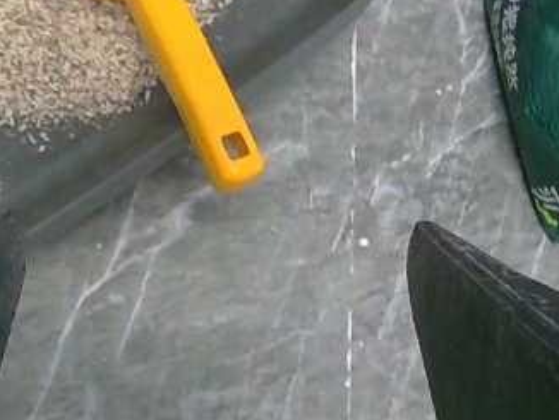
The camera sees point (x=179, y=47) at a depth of 11.6 in.
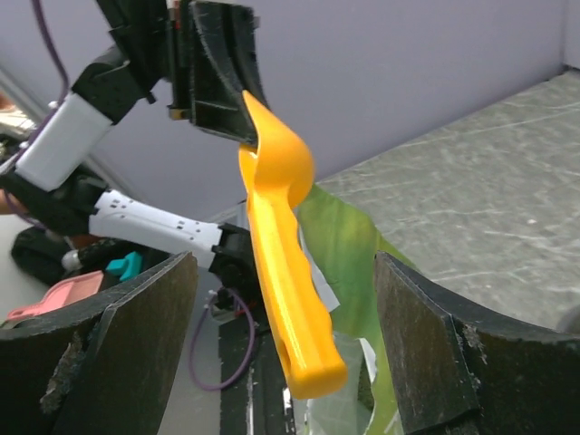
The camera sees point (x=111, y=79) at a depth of 15.0 in.
